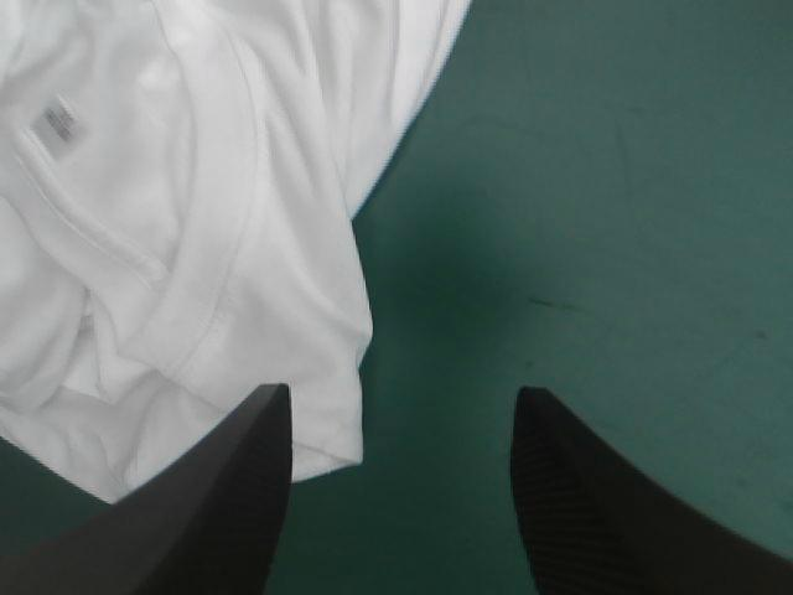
Is the pointing axis of your fingers within 3.7 cm of the T-shirt located at 187,223? Format: JSON

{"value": false}

relative position of the small label located at 56,124 wrt fingertips in gripper coords
Give it in centimeters. Round it. Format: JSON Use signs: + is right and down and forward.

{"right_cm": -11, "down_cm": -5, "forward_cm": 9}

What's the straight-line gap from fingertip to the ribbed neckband located at 216,267, in centimeters? Round it. Format: JSON

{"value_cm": 12}

